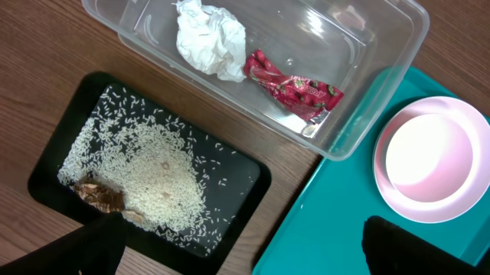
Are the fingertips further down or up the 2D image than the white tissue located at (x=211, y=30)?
down
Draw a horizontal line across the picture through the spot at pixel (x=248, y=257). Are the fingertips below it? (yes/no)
no
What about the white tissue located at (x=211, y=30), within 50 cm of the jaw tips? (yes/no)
yes
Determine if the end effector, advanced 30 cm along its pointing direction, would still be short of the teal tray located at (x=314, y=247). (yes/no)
no
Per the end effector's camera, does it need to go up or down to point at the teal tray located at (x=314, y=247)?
down
